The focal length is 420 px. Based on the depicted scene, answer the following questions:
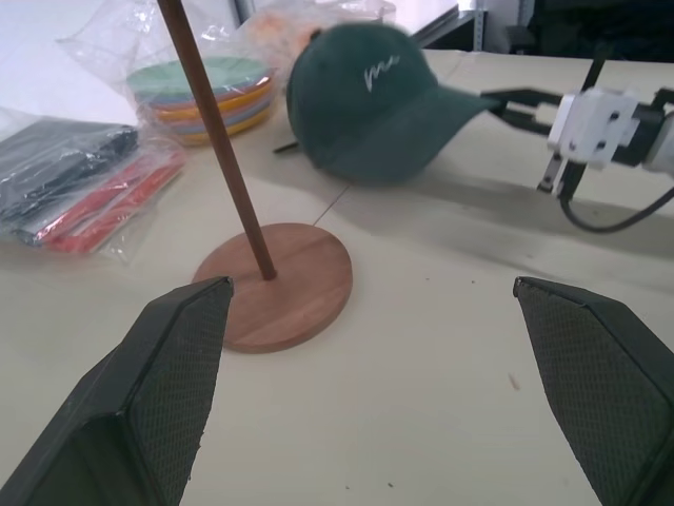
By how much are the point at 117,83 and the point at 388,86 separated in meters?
0.403

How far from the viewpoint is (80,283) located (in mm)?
398

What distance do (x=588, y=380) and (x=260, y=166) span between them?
48.1 cm

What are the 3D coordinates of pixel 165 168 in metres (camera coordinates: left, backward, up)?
(0.203, -0.486, 0.104)

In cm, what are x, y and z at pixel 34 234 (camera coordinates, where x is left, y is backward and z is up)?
(29.5, -39.9, 2.1)

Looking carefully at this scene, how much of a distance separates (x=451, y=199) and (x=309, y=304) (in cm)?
19.0

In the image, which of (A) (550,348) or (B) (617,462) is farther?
(A) (550,348)

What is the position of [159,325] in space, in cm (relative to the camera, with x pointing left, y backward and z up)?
(3.1, -7.1, -1.2)

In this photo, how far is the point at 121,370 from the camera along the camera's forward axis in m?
0.062

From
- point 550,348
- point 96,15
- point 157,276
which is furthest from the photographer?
point 96,15

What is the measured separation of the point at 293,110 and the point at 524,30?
0.913 m

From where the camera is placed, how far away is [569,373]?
81 mm

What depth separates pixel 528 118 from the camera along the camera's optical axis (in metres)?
0.360

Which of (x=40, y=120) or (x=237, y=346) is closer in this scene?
(x=237, y=346)

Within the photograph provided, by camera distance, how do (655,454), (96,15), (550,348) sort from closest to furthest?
(655,454) < (550,348) < (96,15)

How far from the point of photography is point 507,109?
372mm

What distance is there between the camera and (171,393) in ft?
0.223

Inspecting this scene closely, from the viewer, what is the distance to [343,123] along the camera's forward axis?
0.430 metres

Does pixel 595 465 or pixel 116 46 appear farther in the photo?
pixel 116 46

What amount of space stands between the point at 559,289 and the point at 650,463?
1.29 inches

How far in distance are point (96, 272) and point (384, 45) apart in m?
0.370

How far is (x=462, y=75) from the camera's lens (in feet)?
2.130

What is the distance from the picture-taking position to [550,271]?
33.3 cm
